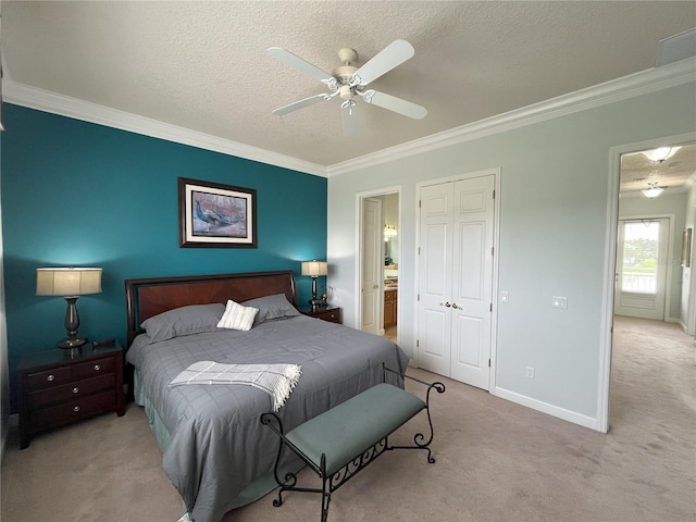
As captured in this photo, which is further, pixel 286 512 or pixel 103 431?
pixel 103 431

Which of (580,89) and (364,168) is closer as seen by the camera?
(580,89)

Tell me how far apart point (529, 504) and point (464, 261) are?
2.16 meters

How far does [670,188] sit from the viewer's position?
5.96 meters

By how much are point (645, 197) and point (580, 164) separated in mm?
5977

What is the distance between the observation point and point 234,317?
10.4 ft

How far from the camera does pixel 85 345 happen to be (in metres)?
2.71

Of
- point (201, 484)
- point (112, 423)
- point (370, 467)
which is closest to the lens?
point (201, 484)

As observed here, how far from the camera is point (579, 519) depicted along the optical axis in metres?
1.70

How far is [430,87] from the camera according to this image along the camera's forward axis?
95.1 inches

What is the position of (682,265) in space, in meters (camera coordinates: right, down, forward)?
(6.78, 0.10, 5.93)

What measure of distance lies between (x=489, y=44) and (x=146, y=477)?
3.67 meters

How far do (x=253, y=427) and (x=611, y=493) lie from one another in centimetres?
231

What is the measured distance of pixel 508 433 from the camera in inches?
98.1

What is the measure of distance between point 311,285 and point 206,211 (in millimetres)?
1916

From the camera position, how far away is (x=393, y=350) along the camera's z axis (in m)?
2.70

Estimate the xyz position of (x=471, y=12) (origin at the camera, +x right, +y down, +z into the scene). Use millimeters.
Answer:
(700, -1410, 1659)

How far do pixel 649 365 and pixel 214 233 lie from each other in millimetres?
5997

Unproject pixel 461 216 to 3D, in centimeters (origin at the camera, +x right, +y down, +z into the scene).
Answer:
(130, -51, 336)

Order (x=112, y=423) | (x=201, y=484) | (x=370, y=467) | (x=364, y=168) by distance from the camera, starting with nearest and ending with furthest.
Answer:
(x=201, y=484), (x=370, y=467), (x=112, y=423), (x=364, y=168)

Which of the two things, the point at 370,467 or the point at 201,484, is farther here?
the point at 370,467

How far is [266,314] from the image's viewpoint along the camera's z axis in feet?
11.4

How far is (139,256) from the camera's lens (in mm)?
3111
